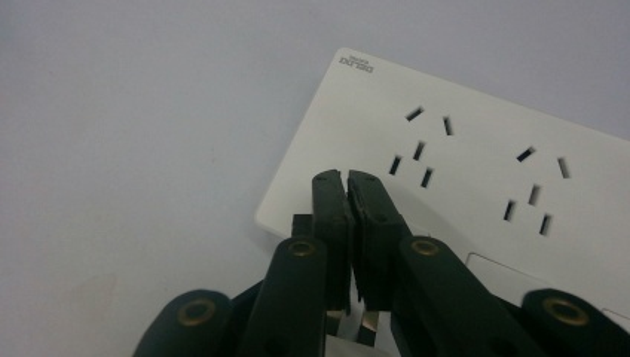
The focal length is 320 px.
Q1. please estimate depth for the spot at column 190, row 165
A1. 16.1 cm

Q2. please estimate depth for the spot at column 232, row 63
A2. 17.5 cm

Q3. please estimate depth for the spot at column 329, row 134
A3. 13.3 cm

Q4. please estimate depth for the spot at column 387, row 119
A4. 13.2 cm

Q5. please estimate depth for the spot at column 302, row 94
A5. 16.6 cm

